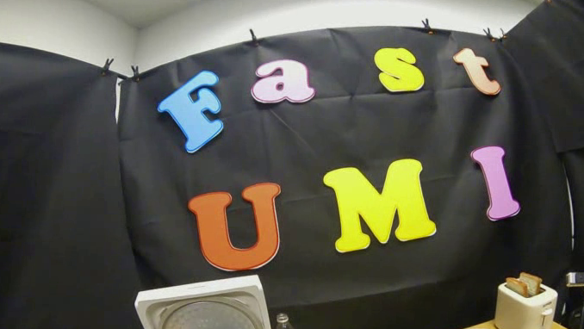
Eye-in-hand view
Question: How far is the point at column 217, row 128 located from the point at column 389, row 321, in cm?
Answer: 93.3

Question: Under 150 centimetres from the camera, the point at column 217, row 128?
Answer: Yes

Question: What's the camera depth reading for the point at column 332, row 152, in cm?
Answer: 87.3

